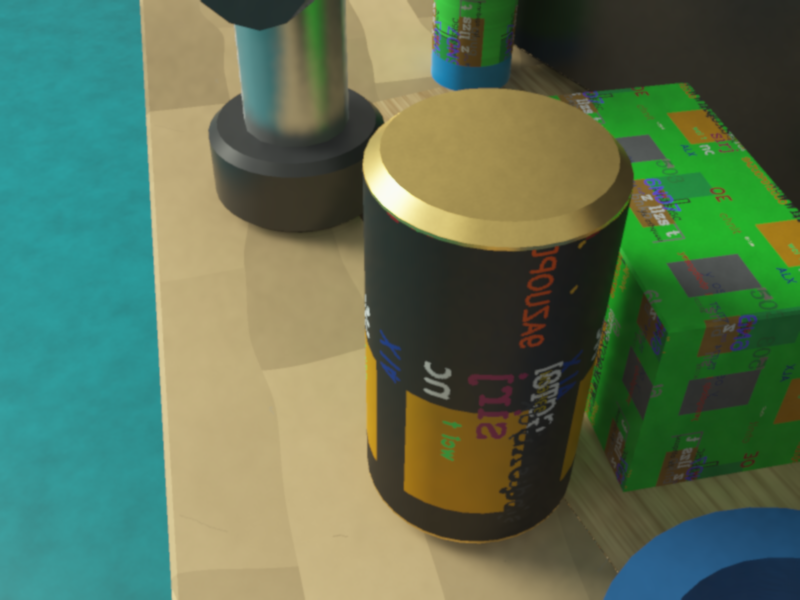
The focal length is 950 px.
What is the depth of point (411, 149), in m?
0.230
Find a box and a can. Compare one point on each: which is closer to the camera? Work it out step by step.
Box: at (695, 300), depth: about 26.5 cm
Can: at (485, 304), depth: about 22.0 cm
Compare the depths: 22.0 < 26.5
Closer: can
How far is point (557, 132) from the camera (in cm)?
23.6
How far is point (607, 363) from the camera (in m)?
0.302
